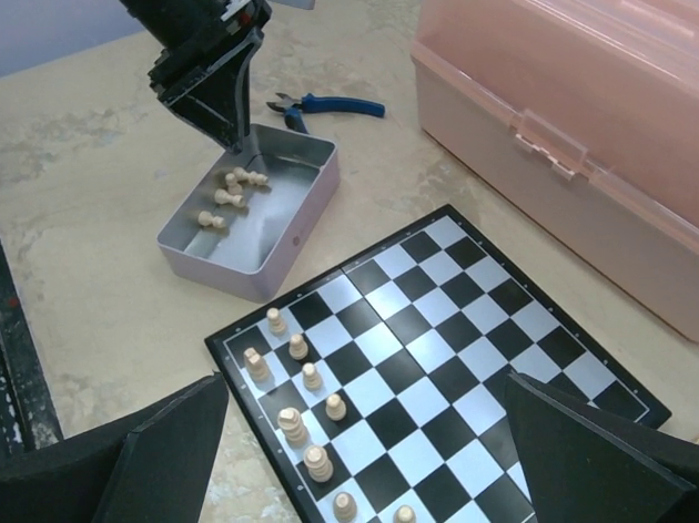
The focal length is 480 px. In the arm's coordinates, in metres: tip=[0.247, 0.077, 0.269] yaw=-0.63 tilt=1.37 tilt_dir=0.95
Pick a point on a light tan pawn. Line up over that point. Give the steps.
Light tan pawn: at (317, 461)
Spot straight below the gripper: (372, 520)
Offset right in the picture ≈ -0.037 m
Offset up in the picture ≈ 0.026 m
Picture right, in the arm's axes = (cos(yaw), sin(yaw)) = (cos(-0.63), sin(-0.63)) = (0.808, -0.589)
Picture up, in the arm's axes = (-sin(yaw), cos(yaw)) = (0.589, 0.808)
Move = offset right × picture right + offset up × picture up = -0.037 × (0.808, -0.589) + 0.026 × (0.589, 0.808) = (-0.015, 0.043) m
Goal = tip + move = (0.247, 0.077) + (-0.015, 0.043) = (0.232, 0.120) m
Length of the move = √((-0.015)² + 0.043²) = 0.046 m
Lined up before moving (within 0.02 m)? 0.046 ≥ 0.02, so no
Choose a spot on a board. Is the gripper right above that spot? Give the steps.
Board: at (425, 317)
Spot straight below the gripper: (372, 520)
Offset right in the picture ≈ 0.049 m
Offset up in the picture ≈ 0.163 m
Picture right, in the arm's axes = (cos(yaw), sin(yaw)) = (cos(-0.63), sin(-0.63)) = (0.808, -0.589)
Picture up, in the arm's axes = (-sin(yaw), cos(yaw)) = (0.589, 0.808)
Move = offset right × picture right + offset up × picture up = 0.049 × (0.808, -0.589) + 0.163 × (0.589, 0.808) = (0.136, 0.103) m
Goal = tip + move = (0.247, 0.077) + (0.136, 0.103) = (0.383, 0.180) m
Length of the move = √(0.136² + 0.103²) = 0.171 m
Lined up (within 0.02 m)? 0.171 ≥ 0.02, so no
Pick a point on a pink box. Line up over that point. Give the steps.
Pink box: at (630, 104)
Spot straight below the gripper: (372, 520)
Offset right in the picture ≈ 0.199 m
Offset up in the picture ≈ 0.254 m
Picture right, in the arm's axes = (cos(yaw), sin(yaw)) = (cos(-0.63), sin(-0.63)) = (0.808, -0.589)
Picture up, in the arm's axes = (-sin(yaw), cos(yaw)) = (0.589, 0.808)
Move = offset right × picture right + offset up × picture up = 0.199 × (0.808, -0.589) + 0.254 × (0.589, 0.808) = (0.310, 0.088) m
Goal = tip + move = (0.247, 0.077) + (0.310, 0.088) = (0.557, 0.165) m
Length of the move = √(0.310² + 0.088²) = 0.322 m
Lined up before moving (within 0.02 m)? 0.322 ≥ 0.02, so no
